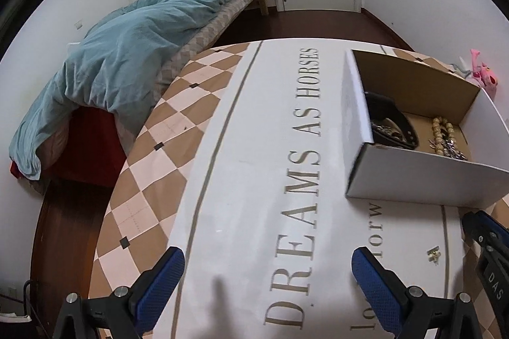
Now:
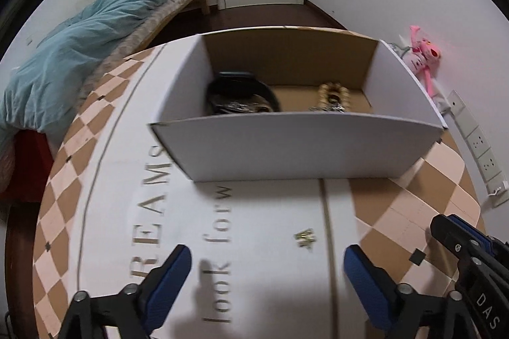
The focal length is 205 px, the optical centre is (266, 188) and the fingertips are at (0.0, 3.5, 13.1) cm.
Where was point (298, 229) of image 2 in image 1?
[430, 247]
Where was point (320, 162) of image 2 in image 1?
[447, 194]
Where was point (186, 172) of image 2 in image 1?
[350, 187]
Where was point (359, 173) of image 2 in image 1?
[465, 204]
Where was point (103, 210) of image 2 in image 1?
[229, 214]
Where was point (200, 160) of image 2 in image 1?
[376, 180]
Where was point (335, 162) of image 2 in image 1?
[455, 195]
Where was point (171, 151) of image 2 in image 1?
[356, 169]
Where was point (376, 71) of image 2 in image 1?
[475, 114]
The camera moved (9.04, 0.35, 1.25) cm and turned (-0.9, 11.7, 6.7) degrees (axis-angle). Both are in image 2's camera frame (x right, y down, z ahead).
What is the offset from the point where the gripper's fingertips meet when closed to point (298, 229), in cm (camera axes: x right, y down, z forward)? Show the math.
In image 1: (430, 247)
Lens distortion: too large to triangulate
Depth by eye: about 13.9 cm
Right of the camera = (x - centre x) * depth / focal length = (298 - 266) * 13.9 / 205 = 2.2 cm
Down from the camera = (y - centre y) * depth / focal length = (229 - 188) * 13.9 / 205 = 2.8 cm
From the fingertips = (right, down, depth) - fingertips = (2.2, 2.8, 13.9) - (0.0, 3.5, 13.1) = (2.2, -0.7, 0.8) cm
Between the fingers? maybe
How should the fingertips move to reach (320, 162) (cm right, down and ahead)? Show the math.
In image 1: (447, 194)
Lens distortion: too large to triangulate
Depth by eye: about 13.3 cm
Right of the camera = (x - centre x) * depth / focal length = (320 - 266) * 13.3 / 205 = 3.5 cm
Down from the camera = (y - centre y) * depth / focal length = (162 - 188) * 13.3 / 205 = -1.7 cm
From the fingertips = (right, down, depth) - fingertips = (3.5, -1.7, 13.3) - (0.0, 3.5, 13.1) = (3.5, -5.2, 0.2) cm
Between the fingers? no
